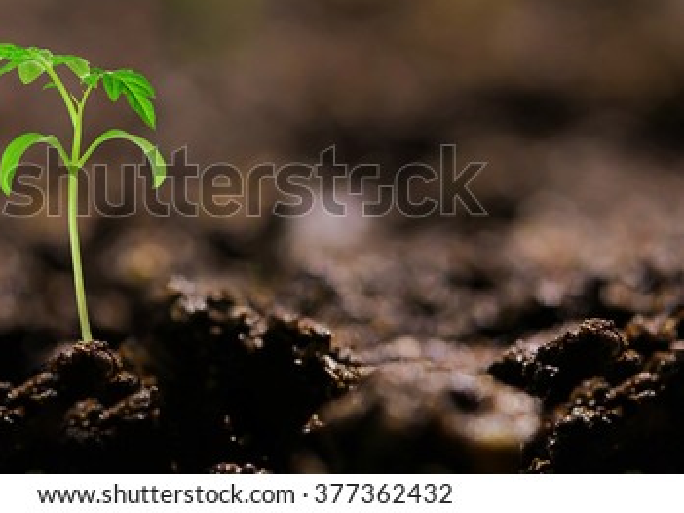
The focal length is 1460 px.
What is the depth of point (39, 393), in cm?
29.9
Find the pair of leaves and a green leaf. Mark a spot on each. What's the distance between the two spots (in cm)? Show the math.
Pair of leaves: pixel (73, 63), depth ≈ 29.5 cm
Green leaf: pixel (141, 145), depth ≈ 30.2 cm
Gap across the image ≈ 2.1 cm
Depth gap = 30.2 - 29.5 = 0.7 cm
Straight-line distance = sqrt(gap across the image^2 + depth gap^2) = sqrt(2.1^2 + 0.7^2) = 2.2 cm
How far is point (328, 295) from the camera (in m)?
0.382
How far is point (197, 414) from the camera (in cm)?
30.2
